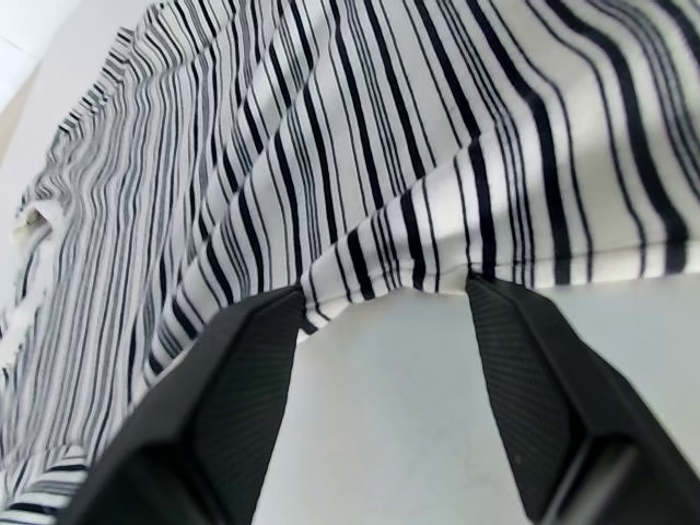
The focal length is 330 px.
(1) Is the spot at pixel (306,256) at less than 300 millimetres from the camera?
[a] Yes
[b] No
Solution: a
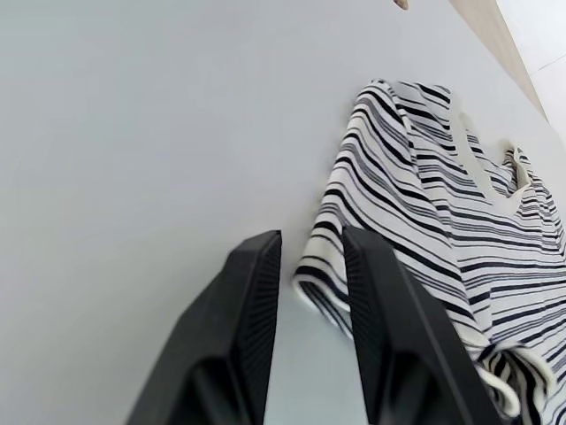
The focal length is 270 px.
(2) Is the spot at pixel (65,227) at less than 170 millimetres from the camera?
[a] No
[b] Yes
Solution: b
